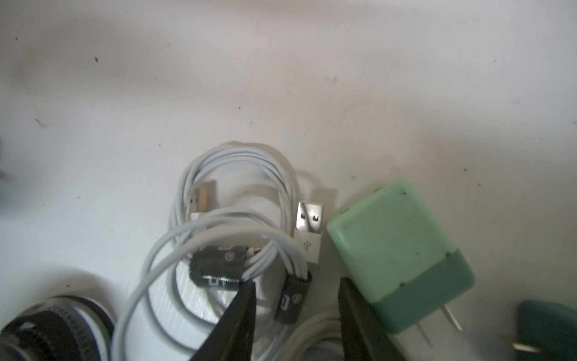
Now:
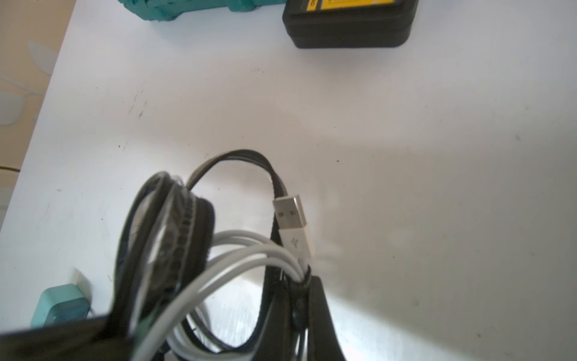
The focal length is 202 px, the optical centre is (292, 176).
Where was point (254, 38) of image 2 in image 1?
out of view
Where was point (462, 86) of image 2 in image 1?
out of view
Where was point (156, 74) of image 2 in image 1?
out of view
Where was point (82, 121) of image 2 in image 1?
out of view
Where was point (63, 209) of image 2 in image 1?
out of view
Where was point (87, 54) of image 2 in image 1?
out of view
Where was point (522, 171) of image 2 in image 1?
out of view
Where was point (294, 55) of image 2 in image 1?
out of view
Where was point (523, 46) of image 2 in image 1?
out of view
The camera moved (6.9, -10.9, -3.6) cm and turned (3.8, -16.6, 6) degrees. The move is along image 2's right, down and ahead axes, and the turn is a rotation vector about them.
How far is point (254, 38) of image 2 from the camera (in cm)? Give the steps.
Same point in image 1: out of view, so can't triangulate
Depth by eye ≈ 19.4 cm
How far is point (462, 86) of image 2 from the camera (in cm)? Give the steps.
Same point in image 1: out of view, so can't triangulate
Depth by eye ≈ 12.1 cm
